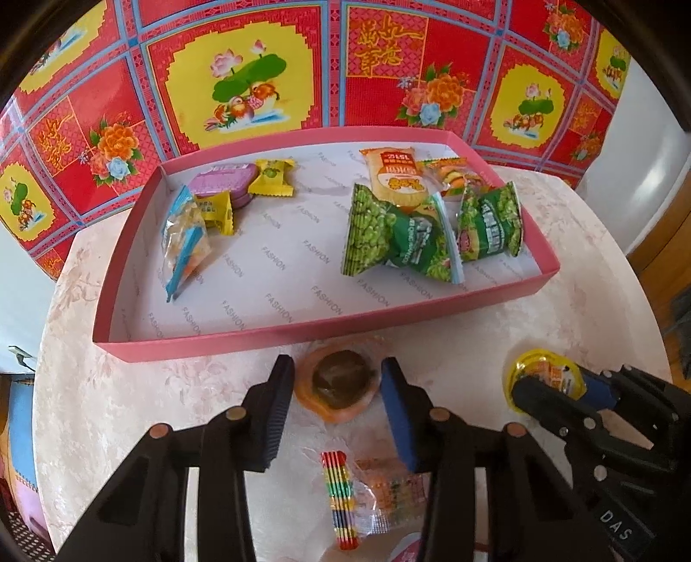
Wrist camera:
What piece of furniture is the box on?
Table
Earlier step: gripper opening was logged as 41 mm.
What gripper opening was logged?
41 mm
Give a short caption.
Robot grippers sorting wrapped snacks
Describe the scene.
A shallow pink box with a white, printed inside holds small wrapped snacks on a pale round table. Black robot grippers reach in from the bottom and right, near a few more wrapped items on the table. A red and yellow floral patterned covering is behind the box.
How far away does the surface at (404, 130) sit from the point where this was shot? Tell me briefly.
Looks like 20.4 cm.
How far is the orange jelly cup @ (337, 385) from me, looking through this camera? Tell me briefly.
Its depth is about 11.4 cm.
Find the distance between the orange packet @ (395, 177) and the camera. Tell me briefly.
I'd say 16.9 cm.
